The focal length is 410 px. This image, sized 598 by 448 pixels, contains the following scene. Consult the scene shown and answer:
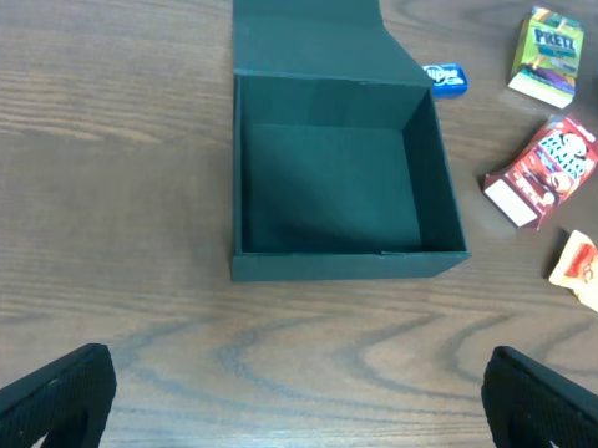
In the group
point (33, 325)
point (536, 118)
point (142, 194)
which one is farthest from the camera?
point (536, 118)

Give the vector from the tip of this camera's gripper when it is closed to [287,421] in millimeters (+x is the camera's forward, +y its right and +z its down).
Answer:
(250, -8, 135)

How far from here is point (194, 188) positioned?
0.412 meters

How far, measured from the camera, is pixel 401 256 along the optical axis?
1.083 ft

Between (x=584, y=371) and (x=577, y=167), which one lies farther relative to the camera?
(x=577, y=167)

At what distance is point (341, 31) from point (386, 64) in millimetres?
106

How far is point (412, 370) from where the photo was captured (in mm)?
378

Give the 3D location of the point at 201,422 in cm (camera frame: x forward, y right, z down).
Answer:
(33.4, -8.2, 16.6)

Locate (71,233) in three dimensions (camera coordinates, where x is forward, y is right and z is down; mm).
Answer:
(376, -214, 9)

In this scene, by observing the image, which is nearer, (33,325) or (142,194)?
(33,325)

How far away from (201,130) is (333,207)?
6.52 inches

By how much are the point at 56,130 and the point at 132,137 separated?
0.076m

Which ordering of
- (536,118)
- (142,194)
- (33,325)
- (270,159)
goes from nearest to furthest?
(33,325) < (142,194) < (270,159) < (536,118)

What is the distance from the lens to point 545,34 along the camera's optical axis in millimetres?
545

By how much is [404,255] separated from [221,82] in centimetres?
29.2

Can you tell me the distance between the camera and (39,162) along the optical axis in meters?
0.396

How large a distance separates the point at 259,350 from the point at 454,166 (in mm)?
304

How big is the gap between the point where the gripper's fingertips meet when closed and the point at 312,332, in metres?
0.289

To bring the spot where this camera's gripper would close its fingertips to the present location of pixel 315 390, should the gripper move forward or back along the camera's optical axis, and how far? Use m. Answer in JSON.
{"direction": "forward", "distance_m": 0.263}

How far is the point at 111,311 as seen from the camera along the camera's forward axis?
0.355 meters

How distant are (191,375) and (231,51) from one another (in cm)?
36.6

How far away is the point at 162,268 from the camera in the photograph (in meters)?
0.377

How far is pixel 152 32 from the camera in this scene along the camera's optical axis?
47.9 centimetres

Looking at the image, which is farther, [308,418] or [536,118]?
[536,118]

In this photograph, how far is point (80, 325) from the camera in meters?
0.347

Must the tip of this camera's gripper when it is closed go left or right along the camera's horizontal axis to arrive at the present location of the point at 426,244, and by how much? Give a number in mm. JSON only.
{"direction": "right", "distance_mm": 133}

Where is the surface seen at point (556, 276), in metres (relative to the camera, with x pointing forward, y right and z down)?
(0.420, 0.268, 0.055)
